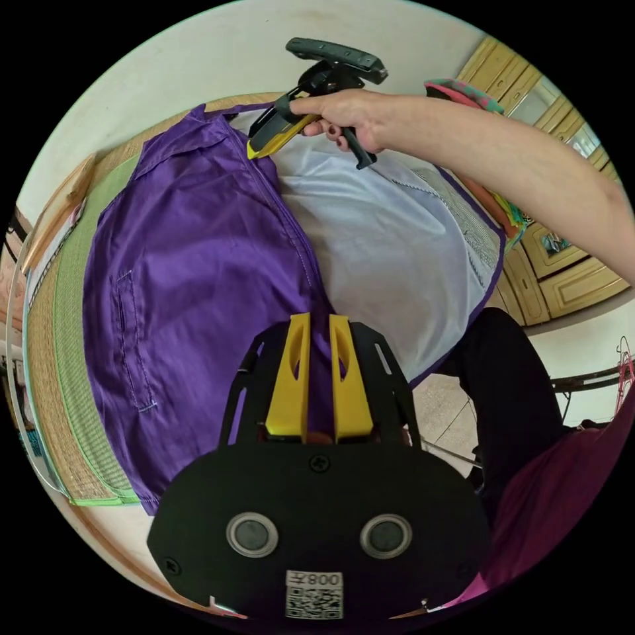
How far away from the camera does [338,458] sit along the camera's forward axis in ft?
0.159

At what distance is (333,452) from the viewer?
0.050 m

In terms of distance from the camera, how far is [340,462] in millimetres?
47

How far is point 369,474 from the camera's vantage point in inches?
1.71

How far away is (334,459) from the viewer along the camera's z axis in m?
0.048

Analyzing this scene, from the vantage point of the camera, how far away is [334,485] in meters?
0.042
